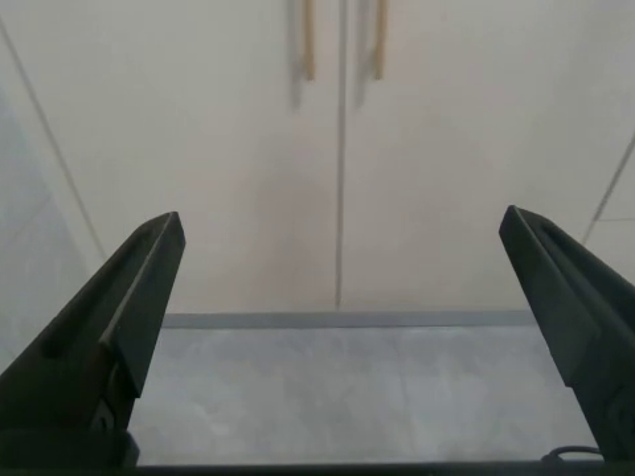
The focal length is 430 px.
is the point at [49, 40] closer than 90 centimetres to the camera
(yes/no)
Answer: Yes.
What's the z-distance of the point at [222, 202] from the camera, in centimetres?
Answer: 67.7
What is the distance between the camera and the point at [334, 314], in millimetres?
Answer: 854
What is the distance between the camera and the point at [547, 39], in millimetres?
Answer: 527
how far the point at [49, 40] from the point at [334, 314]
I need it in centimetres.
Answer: 63.2
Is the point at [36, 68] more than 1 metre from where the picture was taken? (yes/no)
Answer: No.
